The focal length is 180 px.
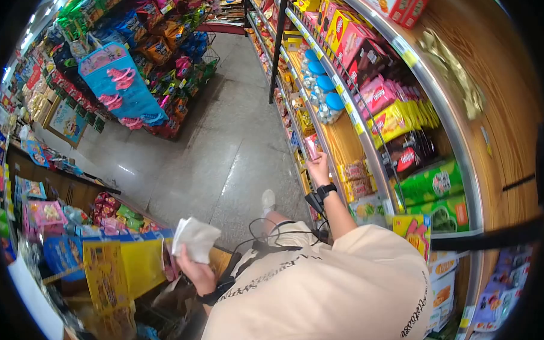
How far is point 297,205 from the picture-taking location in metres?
1.45

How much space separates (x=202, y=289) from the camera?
317 millimetres

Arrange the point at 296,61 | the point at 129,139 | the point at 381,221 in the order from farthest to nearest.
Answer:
the point at 129,139, the point at 296,61, the point at 381,221

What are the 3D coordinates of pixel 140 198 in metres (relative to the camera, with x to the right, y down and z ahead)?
(-1.171, 0.264, 1.331)

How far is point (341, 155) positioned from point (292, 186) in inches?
29.01

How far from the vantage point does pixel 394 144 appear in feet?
1.47

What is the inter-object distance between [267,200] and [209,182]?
1.656ft

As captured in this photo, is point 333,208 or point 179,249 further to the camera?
point 333,208

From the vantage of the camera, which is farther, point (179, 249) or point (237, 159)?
point (237, 159)

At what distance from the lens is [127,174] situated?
1.38 meters

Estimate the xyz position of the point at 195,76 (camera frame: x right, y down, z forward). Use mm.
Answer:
(-764, -922, 1548)

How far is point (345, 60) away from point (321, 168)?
1.264 feet

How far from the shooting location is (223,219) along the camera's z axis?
1377 mm

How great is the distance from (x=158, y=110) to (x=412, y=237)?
4.220 feet

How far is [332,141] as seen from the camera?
2.748 feet

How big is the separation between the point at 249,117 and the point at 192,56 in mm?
780

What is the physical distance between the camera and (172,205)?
135.5 cm

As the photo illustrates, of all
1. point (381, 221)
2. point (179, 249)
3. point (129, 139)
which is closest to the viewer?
point (179, 249)

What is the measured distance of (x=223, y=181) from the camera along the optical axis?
144.4 cm

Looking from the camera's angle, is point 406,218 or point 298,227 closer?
point 406,218

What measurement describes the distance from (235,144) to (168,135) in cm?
58.9

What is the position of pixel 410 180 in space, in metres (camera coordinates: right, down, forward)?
(0.389, 0.033, 0.407)

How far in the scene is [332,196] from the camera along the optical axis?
473 millimetres
